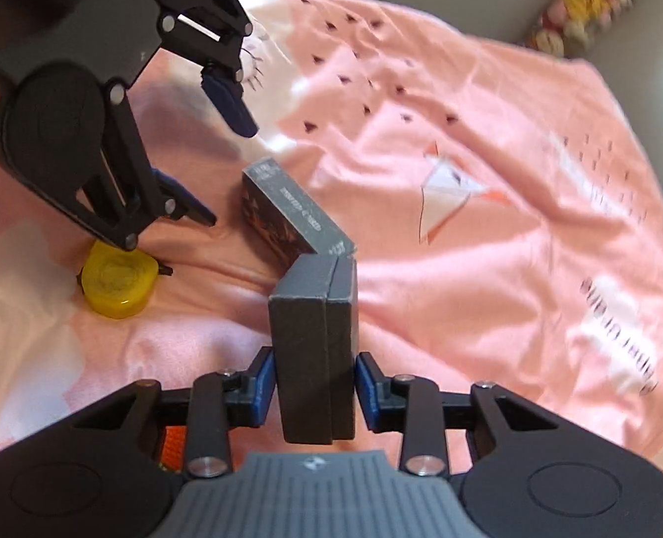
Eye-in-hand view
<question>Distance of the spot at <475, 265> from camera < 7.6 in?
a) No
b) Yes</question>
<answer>a</answer>
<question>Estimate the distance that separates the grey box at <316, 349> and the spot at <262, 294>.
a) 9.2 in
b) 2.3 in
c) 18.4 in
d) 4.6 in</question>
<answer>d</answer>
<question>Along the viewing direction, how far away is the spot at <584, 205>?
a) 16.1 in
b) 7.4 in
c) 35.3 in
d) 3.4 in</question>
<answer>a</answer>
